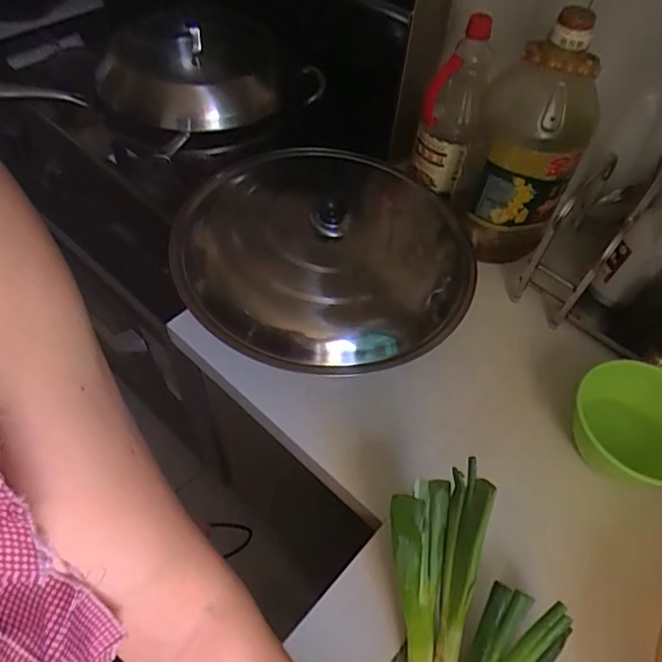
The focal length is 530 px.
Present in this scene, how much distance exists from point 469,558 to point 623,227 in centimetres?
46.4

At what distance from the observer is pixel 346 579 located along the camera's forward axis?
0.564 metres

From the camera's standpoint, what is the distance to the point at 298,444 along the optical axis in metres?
0.645

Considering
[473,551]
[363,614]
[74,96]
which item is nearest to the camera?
[473,551]

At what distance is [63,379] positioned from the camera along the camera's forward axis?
218 mm

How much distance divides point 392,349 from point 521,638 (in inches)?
12.80

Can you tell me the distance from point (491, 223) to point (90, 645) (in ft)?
2.290

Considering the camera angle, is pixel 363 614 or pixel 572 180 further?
pixel 572 180

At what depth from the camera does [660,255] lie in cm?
65.4

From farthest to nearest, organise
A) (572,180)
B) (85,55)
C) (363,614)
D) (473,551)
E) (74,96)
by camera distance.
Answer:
(85,55)
(74,96)
(572,180)
(363,614)
(473,551)

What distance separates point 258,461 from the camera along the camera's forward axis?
3.042 feet

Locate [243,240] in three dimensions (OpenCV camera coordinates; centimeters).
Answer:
(-12.0, -12.3, 72.1)

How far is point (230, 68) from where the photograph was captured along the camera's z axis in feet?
2.799

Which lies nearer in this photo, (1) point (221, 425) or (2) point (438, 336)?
(2) point (438, 336)

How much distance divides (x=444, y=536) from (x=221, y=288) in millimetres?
384

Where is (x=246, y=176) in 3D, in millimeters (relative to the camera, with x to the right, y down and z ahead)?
(-126, -229, 784)

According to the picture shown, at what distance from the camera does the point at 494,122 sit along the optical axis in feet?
2.392

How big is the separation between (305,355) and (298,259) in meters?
0.123

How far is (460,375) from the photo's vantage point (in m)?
0.757

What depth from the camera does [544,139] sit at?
0.656 m

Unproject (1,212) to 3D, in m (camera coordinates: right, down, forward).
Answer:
(-0.118, -0.042, 0.188)

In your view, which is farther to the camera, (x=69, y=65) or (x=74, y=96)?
(x=69, y=65)

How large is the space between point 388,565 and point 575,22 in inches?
24.43
